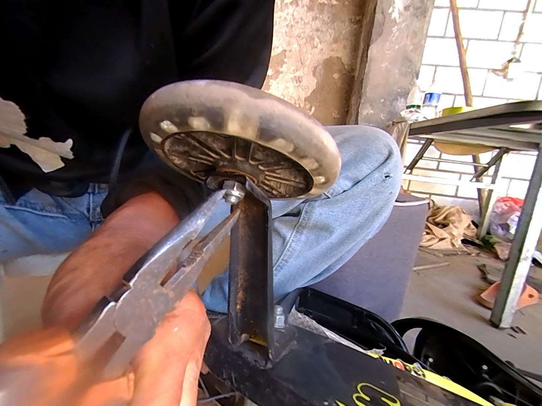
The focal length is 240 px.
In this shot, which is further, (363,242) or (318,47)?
(318,47)

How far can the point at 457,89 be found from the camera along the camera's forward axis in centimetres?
128.0

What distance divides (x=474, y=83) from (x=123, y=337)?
5.853 feet

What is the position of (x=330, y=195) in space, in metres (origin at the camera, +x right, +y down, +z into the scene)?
(0.067, -0.008, 0.273)

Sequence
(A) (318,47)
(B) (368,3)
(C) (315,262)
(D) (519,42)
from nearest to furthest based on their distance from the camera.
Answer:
1. (C) (315,262)
2. (D) (519,42)
3. (B) (368,3)
4. (A) (318,47)

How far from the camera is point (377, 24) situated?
1.106 m

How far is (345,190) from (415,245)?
32.0 cm

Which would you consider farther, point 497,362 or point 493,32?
point 493,32

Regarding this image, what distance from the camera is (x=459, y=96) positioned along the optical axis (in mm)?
1288

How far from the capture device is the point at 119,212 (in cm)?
15.6

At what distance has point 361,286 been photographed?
0.463 m

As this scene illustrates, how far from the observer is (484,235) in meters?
1.250

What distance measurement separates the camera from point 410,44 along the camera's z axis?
1105 mm

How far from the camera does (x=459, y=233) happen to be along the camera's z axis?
3.786ft

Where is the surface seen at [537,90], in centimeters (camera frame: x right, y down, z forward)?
(123.6, -52.4, 112.1)

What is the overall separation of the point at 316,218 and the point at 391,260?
279 millimetres

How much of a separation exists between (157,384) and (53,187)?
0.242 metres

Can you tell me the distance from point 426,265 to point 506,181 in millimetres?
945

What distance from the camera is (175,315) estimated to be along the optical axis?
10.7cm

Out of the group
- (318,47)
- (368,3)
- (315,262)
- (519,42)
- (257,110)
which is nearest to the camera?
(257,110)

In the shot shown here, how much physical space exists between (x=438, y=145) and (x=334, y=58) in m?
0.798

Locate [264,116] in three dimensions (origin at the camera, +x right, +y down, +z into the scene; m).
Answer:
(-0.002, -0.032, 0.089)

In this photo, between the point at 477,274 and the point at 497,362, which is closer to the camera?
the point at 497,362
